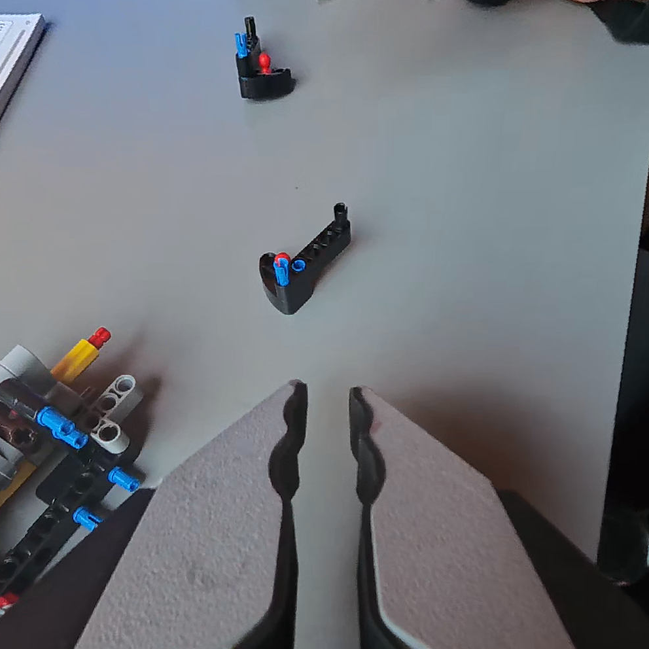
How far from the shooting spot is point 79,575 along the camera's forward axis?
0.237ft

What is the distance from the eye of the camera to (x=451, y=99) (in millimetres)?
274

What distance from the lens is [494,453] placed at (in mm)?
167

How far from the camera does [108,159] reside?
0.264m

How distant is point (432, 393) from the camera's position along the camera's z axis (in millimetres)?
182

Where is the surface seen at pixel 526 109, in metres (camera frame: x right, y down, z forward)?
(0.092, -0.091, 0.266)

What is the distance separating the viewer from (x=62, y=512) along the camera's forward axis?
156mm

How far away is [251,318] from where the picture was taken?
0.676ft

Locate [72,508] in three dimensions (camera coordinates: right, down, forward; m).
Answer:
(-0.078, 0.058, 0.155)

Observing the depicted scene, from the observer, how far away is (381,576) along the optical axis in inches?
2.80

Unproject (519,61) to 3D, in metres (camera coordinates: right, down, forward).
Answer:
(0.094, -0.118, 0.287)

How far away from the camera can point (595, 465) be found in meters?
0.163
